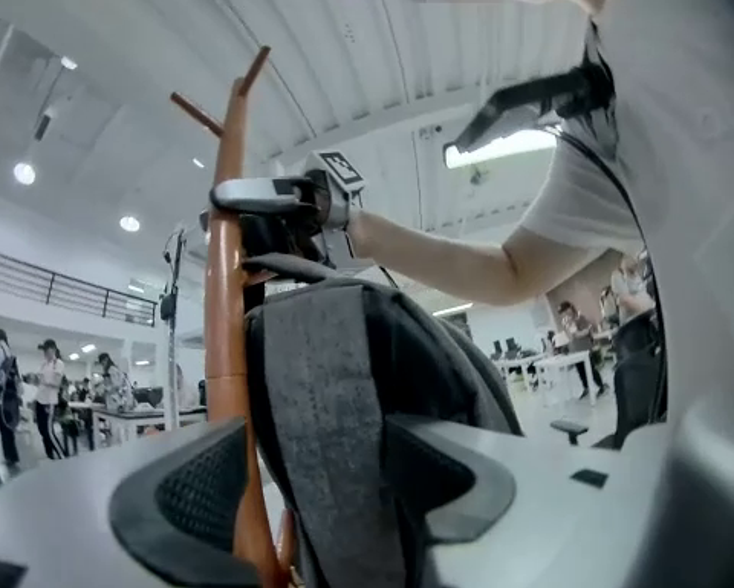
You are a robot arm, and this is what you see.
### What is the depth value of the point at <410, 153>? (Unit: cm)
184.3

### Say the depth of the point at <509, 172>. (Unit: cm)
225.1

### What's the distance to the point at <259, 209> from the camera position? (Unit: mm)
185

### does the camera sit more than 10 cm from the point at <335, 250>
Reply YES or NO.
YES

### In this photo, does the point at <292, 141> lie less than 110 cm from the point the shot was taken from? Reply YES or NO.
NO

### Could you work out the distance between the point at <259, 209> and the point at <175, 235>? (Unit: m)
0.926

